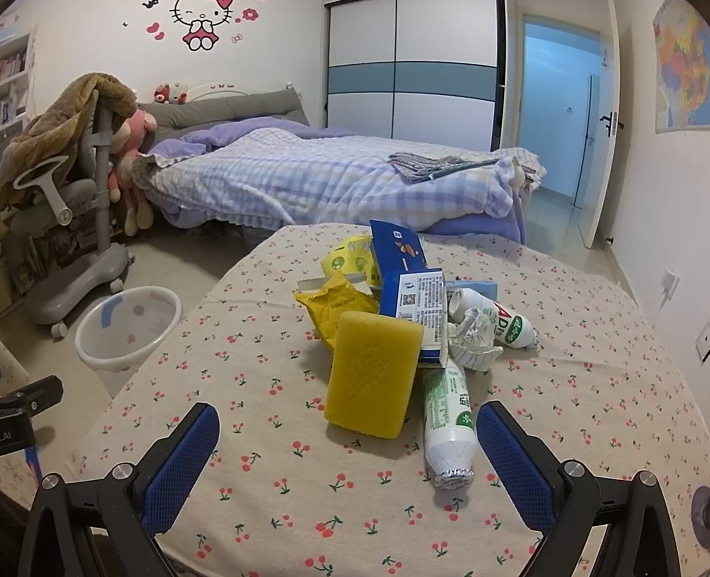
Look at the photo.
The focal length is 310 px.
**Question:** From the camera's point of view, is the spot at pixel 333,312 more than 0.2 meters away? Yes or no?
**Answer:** Yes

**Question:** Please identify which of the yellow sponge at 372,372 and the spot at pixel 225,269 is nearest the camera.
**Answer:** The yellow sponge at 372,372

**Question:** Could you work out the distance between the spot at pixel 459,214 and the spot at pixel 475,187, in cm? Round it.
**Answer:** 6 centimeters

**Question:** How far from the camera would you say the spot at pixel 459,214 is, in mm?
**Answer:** 550 millimeters

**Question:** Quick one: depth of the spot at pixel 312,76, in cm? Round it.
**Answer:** 245 centimeters

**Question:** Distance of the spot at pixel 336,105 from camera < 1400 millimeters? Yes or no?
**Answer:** No

